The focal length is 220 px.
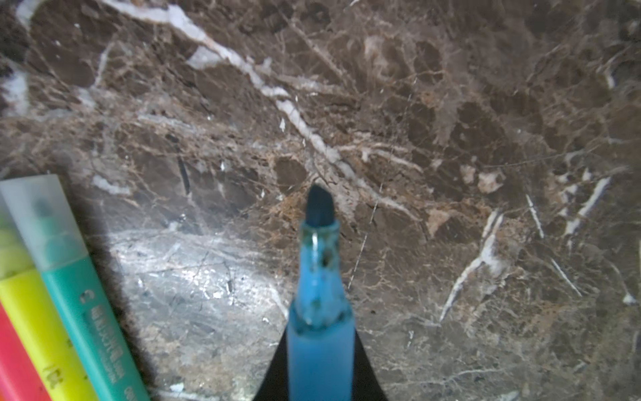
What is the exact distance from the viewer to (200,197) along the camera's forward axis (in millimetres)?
107

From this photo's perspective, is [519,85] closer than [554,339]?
Yes

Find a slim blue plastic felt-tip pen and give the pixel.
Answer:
(319,277)

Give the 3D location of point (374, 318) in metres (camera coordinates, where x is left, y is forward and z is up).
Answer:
(-0.033, 0.133, -0.066)

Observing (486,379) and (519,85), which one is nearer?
(519,85)

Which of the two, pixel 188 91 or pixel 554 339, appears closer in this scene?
pixel 188 91

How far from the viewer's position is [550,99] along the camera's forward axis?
0.121 m

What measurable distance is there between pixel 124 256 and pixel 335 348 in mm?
107

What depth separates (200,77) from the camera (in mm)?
98

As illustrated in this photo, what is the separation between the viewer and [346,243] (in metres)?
0.121

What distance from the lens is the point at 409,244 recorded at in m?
0.127

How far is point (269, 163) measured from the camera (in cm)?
10.9

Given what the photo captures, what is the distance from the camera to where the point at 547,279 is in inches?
5.68

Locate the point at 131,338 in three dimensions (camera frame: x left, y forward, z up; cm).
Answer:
(9.7, 11.6, -6.7)

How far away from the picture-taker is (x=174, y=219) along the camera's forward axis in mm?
108

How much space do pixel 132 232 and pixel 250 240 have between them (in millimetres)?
55
